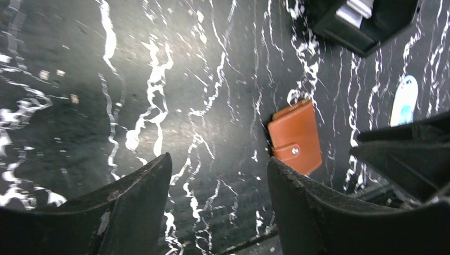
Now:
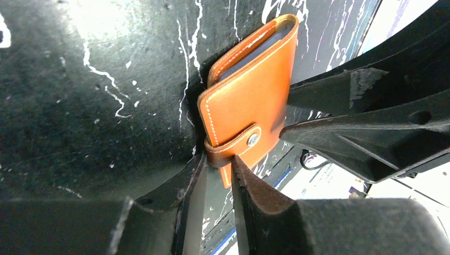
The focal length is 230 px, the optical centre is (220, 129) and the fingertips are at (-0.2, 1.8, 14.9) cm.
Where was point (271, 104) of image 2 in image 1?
[303, 139]
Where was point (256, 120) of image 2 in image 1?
[296, 142]
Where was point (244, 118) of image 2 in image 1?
[289, 139]
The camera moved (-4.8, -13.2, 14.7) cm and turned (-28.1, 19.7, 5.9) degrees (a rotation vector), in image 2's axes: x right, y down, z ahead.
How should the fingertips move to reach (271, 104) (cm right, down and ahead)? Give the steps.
In image 1: (303, 139)
Lens distortion: small
Corrected for the turn = (303, 139) rotated by (28.1, -19.7, -5.9) degrees = (218, 16)
Disparity in y = 16 - 104 = -88 px
Pixels from centre = 16 - 129 = -113 px
Depth = (focal length · move down - pixels from centre · move ahead) / disparity = (230 · (-13.2) - (-113) · 14.7) / (-88) = (-3036 - (-1661.1)) / (-88) = -1374.9 / (-88) = 15.6 cm
Right of the camera = (x - centre x) · depth / focal length = (271 - 220) · 15.6 / 230 = 3.5 cm
Down from the camera = (y - centre y) · depth / focal length = (104 - 129) · 15.6 / 230 = -1.7 cm
Offset = (right, down, depth) - fingertips = (3.5, -1.7, 15.6) - (-0.2, 1.8, 14.9) = (3.7, -3.5, 0.7) cm
Would closing now pinch that exact spot? no
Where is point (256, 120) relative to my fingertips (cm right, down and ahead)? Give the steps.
In image 1: (296, 142)
Lens distortion: small
Corrected for the turn = (296, 142) rotated by (28.1, -19.7, -5.9) degrees = (211, 20)
Disparity in y = 20 - 120 = -100 px
Pixels from centre = 20 - 129 = -109 px
Depth = (focal length · move down - pixels from centre · move ahead) / disparity = (230 · (-13.2) - (-109) · 14.7) / (-100) = (-3036 - (-1602.3)) / (-100) = -1433.7 / (-100) = 14.3 cm
Right of the camera = (x - centre x) · depth / focal length = (256 - 220) · 14.3 / 230 = 2.2 cm
Down from the camera = (y - centre y) · depth / focal length = (120 - 129) · 14.3 / 230 = -0.6 cm
Offset = (right, down, depth) - fingertips = (2.2, -0.6, 14.3) - (-0.2, 1.8, 14.9) = (2.4, -2.4, -0.6) cm
Would closing now pinch that exact spot? no
